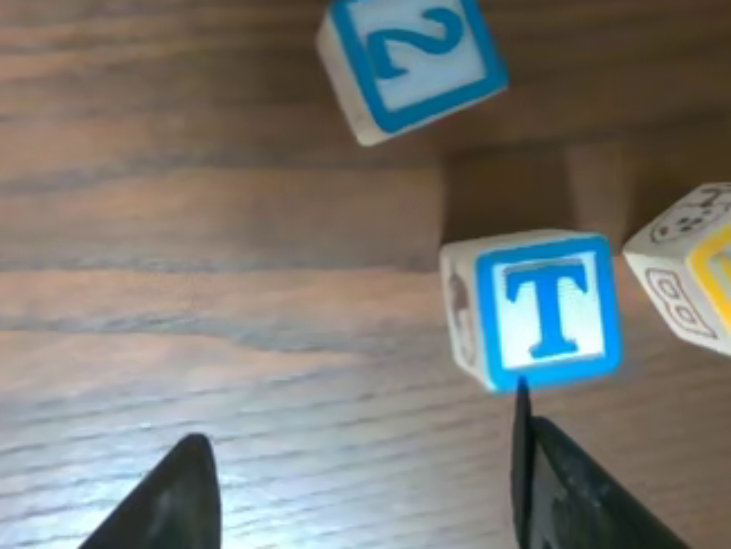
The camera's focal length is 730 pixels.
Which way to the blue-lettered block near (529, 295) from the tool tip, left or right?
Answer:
It's right for the blue-lettered block near (529, 295).
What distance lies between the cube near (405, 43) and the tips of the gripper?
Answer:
approx 91 millimeters
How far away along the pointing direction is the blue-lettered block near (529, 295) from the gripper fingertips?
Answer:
62 millimeters.
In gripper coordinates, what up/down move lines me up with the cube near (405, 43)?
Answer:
Move 42 millimeters up.
